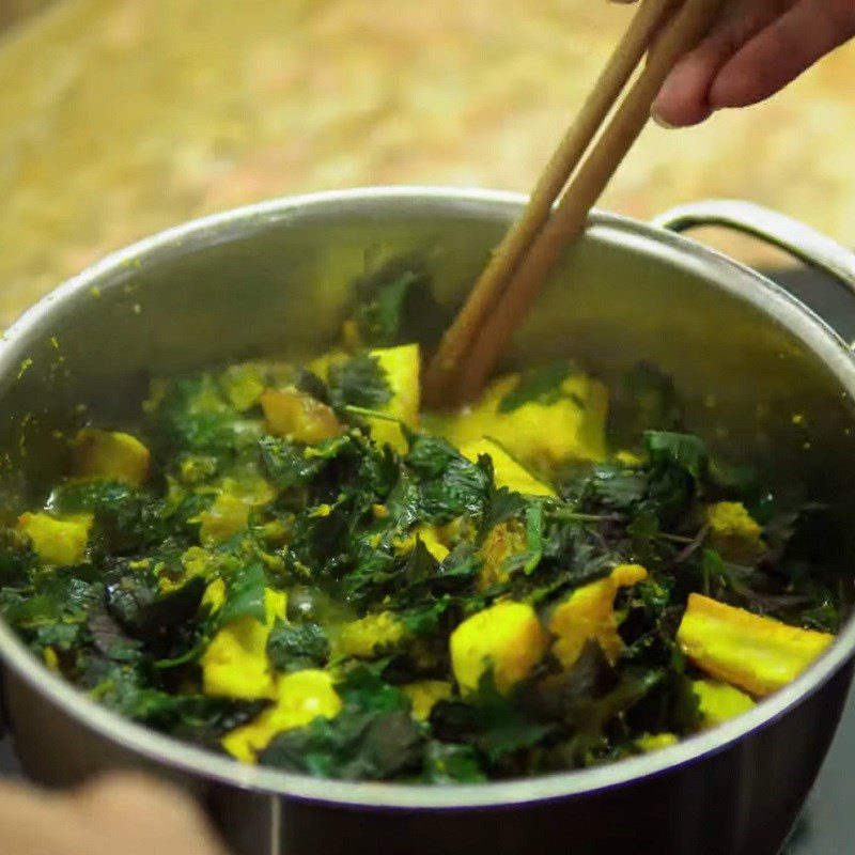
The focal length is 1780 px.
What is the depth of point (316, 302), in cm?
54.5
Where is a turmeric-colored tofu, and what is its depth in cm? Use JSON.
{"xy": [539, 423], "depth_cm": 51.9}
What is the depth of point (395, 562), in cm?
45.8
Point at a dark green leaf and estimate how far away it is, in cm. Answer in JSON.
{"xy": [352, 747], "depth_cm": 39.9}
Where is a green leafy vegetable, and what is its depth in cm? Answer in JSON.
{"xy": [539, 387], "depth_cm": 53.2}
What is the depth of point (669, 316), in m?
0.52
